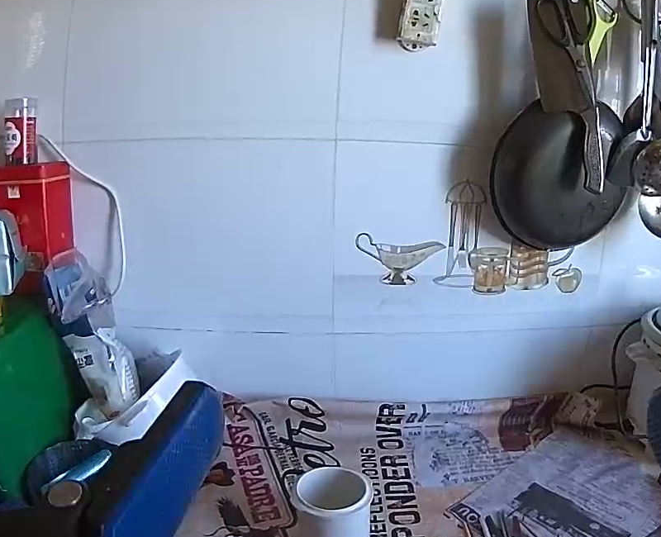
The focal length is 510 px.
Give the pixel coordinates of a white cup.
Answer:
(334,501)

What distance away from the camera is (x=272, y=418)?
0.807 metres

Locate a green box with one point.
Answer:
[0,396]

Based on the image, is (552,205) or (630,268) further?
(630,268)

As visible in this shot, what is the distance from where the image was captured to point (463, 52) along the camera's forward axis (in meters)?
0.675

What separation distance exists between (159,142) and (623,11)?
75.5cm

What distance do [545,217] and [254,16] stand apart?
0.515 meters

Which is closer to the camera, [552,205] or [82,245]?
[552,205]

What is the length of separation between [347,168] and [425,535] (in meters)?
0.515

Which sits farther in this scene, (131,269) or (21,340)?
(131,269)

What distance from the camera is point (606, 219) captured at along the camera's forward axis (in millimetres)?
684

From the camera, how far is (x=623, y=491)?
59.9 centimetres

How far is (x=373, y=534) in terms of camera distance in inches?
23.02

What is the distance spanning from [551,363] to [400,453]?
1.003ft

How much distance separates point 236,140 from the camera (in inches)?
28.17

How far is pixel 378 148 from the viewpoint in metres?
0.717

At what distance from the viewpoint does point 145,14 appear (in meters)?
0.664

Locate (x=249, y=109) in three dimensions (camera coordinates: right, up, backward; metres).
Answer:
(-0.123, 0.225, -0.703)

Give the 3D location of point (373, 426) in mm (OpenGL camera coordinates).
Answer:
(63, -261, -810)
